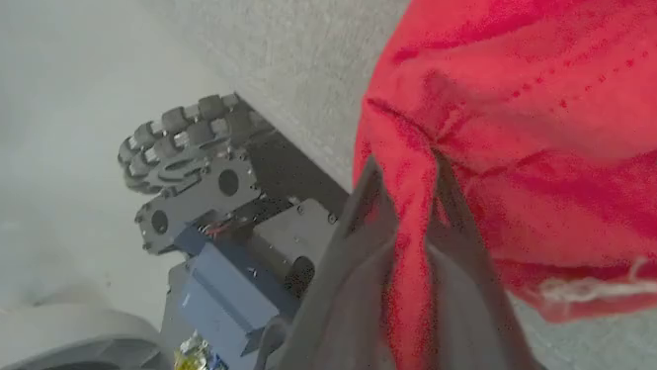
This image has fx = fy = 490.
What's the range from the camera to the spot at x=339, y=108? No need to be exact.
17 centimeters

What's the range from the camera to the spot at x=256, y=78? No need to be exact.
18 centimeters

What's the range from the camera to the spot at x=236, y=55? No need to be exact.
18 centimeters

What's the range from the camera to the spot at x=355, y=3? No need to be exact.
16 centimeters

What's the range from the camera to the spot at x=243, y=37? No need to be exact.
19 centimeters

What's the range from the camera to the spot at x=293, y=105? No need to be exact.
17 centimeters

